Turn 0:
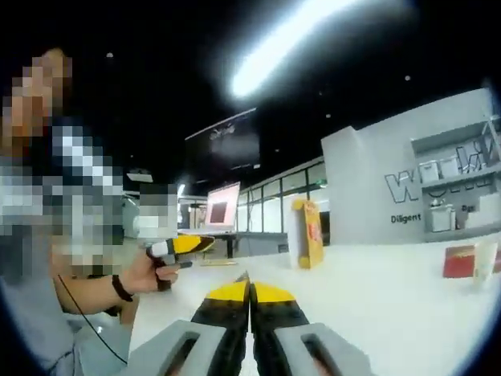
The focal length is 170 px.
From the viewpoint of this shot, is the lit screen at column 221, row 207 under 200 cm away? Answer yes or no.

yes

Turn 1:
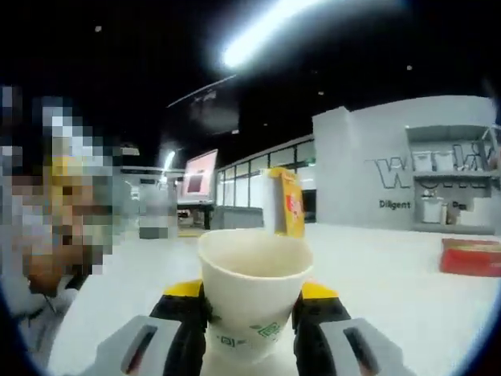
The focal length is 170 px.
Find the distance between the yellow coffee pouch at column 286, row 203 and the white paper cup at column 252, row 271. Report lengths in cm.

41.0 cm

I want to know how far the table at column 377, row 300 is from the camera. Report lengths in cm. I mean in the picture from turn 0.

16.2 cm

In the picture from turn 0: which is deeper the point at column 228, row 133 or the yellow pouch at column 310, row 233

the point at column 228, row 133

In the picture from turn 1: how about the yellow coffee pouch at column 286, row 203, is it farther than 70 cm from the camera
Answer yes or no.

no

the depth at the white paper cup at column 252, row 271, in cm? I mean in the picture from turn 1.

10.5 cm

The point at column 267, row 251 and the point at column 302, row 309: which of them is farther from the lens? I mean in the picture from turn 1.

the point at column 267, row 251

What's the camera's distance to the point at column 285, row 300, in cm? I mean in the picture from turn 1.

6.2 cm

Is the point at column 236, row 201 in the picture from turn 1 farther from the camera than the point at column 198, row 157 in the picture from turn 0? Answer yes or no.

yes

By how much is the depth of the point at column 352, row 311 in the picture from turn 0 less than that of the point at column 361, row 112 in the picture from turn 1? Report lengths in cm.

210.5 cm

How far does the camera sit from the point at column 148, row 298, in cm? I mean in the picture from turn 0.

22.3 cm

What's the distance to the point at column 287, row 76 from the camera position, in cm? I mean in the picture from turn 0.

188.0 cm

